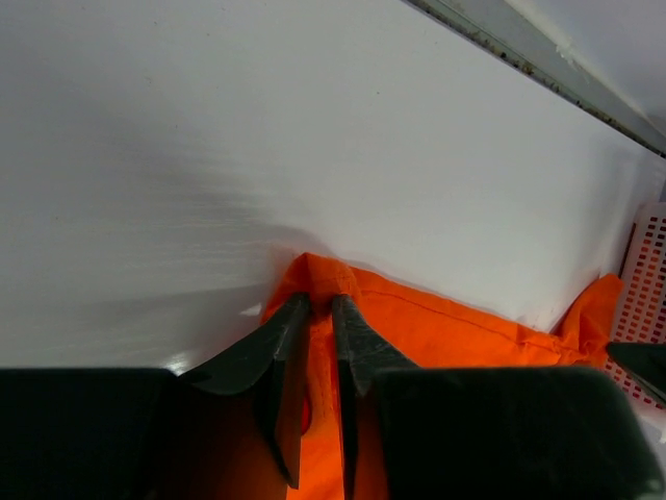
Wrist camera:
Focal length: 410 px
Input: How far is point x=69, y=106 from where the picture was taken?
a: 9 cm
b: 3 cm
c: 4 cm
d: 6 cm
Output: a: 9 cm
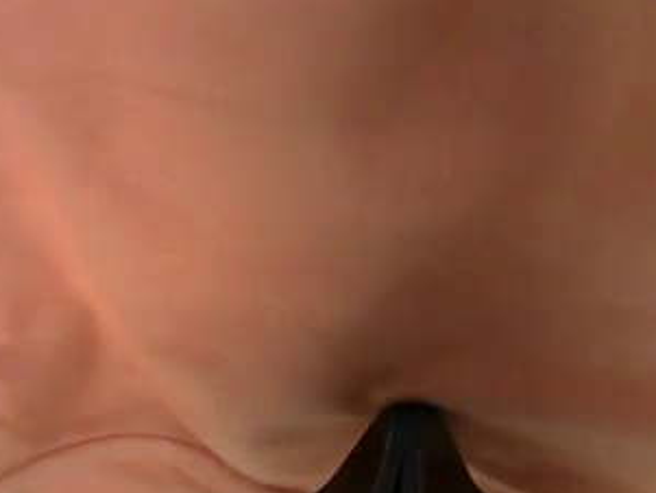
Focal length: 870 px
Input: How far is point x=271, y=136 from where the picture was taken?
a: 13 cm
b: 21 cm
Output: a: 13 cm
